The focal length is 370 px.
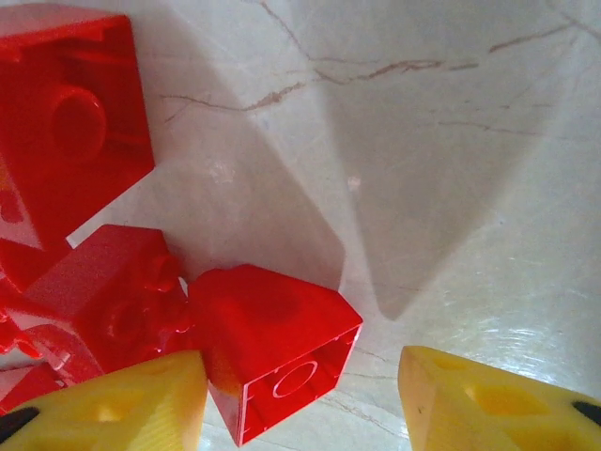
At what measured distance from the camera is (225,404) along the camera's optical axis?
0.281ft

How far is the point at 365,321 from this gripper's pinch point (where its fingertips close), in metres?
0.02

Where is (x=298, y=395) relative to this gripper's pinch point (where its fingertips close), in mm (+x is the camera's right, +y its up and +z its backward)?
(-1, -8, -2)

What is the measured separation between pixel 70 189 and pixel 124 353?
0.04 meters

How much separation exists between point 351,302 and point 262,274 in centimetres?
2.3

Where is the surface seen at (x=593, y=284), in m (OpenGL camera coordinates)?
(0.057, -0.011, -0.071)

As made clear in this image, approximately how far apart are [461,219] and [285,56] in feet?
0.14

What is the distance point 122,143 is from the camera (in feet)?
0.24

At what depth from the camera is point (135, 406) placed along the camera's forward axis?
0.07 metres

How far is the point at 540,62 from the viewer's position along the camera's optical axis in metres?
0.05

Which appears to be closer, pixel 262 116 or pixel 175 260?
pixel 262 116

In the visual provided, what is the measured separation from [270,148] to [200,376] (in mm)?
55

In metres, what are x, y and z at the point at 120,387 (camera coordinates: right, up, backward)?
(-0.034, -0.031, -0.070)

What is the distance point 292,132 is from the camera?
0.07 meters

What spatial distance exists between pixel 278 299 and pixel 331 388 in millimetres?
31

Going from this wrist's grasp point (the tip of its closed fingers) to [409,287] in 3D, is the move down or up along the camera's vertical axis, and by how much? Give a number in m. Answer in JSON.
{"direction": "up", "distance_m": 0.021}

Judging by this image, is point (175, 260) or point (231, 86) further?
point (175, 260)

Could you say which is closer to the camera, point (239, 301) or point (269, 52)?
point (269, 52)

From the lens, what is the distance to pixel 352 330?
0.287 feet

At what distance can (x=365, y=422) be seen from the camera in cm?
12.4

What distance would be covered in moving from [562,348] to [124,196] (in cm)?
10.9

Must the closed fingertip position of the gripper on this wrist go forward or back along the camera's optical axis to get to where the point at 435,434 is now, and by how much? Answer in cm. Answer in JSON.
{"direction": "back", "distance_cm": 2.2}

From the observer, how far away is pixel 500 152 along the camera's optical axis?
0.06 meters

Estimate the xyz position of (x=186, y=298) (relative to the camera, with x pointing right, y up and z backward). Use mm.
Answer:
(-31, -20, -103)

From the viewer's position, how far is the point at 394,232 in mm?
77
